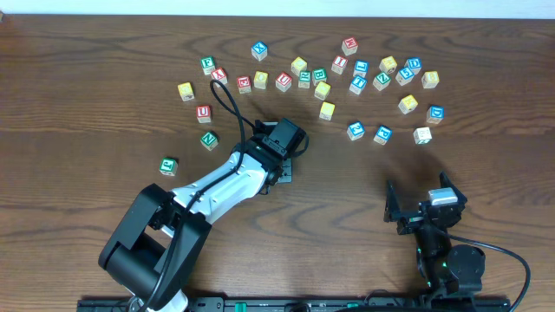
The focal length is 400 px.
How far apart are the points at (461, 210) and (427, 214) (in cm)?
8.1
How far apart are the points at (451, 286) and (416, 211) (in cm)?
13.9
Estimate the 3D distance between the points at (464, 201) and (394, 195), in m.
0.120
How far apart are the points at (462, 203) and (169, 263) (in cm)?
52.5
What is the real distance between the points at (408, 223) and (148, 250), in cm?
44.2
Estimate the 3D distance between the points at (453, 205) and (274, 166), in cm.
34.6
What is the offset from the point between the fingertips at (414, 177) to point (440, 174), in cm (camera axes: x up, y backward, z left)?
0.6, 1.2, -4.7
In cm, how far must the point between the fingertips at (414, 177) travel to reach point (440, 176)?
4.9
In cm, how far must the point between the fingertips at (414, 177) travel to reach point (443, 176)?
5.2
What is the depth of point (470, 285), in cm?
57.9
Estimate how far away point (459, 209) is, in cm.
71.8
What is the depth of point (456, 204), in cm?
70.9
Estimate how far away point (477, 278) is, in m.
0.583
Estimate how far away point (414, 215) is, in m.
0.696
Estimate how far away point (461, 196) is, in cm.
70.5
